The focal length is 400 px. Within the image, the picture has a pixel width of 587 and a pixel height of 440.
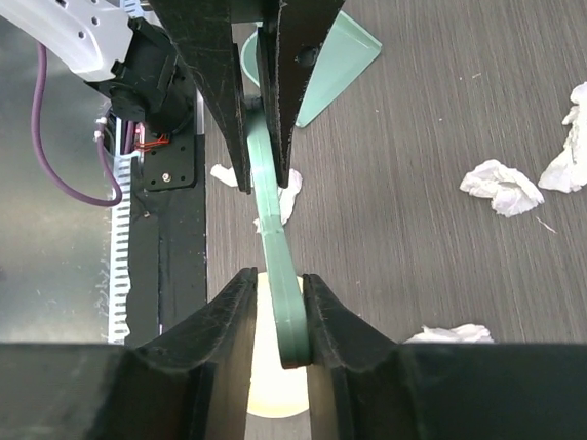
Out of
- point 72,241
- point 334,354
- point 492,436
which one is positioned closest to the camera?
point 492,436

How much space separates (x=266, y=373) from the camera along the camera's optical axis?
42.9cm

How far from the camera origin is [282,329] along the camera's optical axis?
0.111 metres

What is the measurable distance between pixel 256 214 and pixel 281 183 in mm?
278

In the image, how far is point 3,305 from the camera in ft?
1.670

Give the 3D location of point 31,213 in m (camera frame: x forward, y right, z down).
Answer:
(0.534, -0.356, -0.008)

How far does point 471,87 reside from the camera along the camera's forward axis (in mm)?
466

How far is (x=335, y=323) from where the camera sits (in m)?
0.091

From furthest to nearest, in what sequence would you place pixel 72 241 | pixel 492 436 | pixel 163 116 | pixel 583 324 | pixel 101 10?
pixel 72 241
pixel 163 116
pixel 583 324
pixel 101 10
pixel 492 436

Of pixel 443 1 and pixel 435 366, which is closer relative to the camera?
pixel 435 366

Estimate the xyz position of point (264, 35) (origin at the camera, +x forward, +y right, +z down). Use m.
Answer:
(0.161, -0.012, -0.074)

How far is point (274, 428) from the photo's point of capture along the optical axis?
0.419m

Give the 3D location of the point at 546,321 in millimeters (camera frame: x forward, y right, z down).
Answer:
(397, 250, 101)

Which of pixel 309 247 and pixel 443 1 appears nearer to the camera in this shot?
pixel 309 247

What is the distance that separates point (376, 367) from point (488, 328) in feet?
1.380

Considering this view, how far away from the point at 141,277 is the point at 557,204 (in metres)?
0.473

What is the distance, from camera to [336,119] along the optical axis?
48.7cm

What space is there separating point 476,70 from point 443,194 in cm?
15.5

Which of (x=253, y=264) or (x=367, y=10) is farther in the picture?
(x=367, y=10)

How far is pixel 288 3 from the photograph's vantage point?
11.9 centimetres

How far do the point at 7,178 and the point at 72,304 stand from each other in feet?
0.705

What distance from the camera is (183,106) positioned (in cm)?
49.6

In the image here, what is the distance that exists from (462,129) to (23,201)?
1.880 ft
